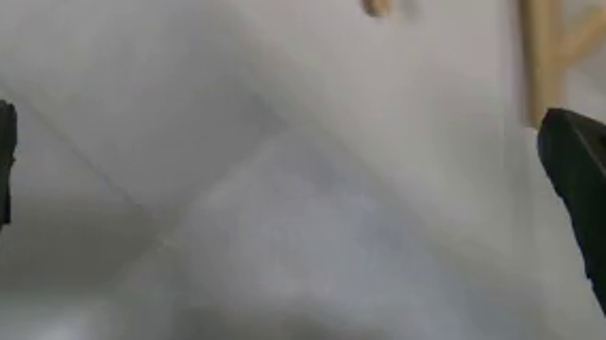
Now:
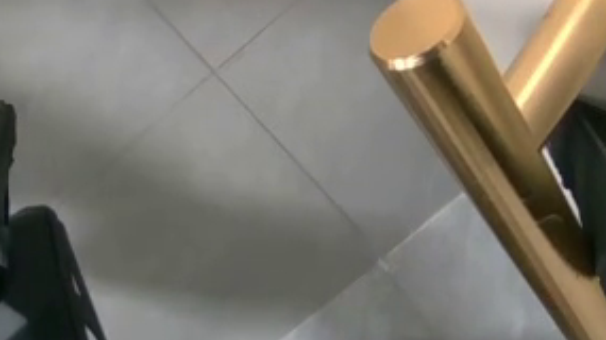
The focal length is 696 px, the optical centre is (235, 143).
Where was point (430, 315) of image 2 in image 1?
[208, 287]
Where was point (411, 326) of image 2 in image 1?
[191, 298]
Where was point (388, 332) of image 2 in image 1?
[170, 305]
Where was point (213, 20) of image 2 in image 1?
out of view
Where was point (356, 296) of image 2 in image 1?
[141, 272]
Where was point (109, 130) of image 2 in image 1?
out of view
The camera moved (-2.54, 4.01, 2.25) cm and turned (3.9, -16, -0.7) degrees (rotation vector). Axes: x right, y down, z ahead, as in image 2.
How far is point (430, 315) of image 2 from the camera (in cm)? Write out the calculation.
Match in image 1: (208, 287)
Lens distortion: small
Corrected for the turn = (208, 287) rotated by (-3.9, 16, 0.7) degrees = (405, 343)
Parallax in y = 343 - 315 = 28 px
Pixels from centre = 343 - 143 = 200 px
Depth = (focal length * move down - pixels from centre * move ahead) / parallax = (696 * 4.01 - 200 * 2.25) / 28 = (2790.96 - 450) / 28 = 2340.96 / 28 = 83.6 cm
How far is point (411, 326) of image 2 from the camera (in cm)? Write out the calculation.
Match in image 1: (191, 298)
Lens distortion: small
Corrected for the turn = (191, 298) rotated by (-3.9, 16, 0.7) degrees = (387, 353)
Parallax in y = 353 - 326 = 27 px
Pixels from centre = 353 - 143 = 210 px
Depth = (focal length * move down - pixels from centre * move ahead) / parallax = (696 * 4.01 - 210 * 2.25) / 27 = (2790.96 - 472.5) / 27 = 2318.46 / 27 = 85.9 cm
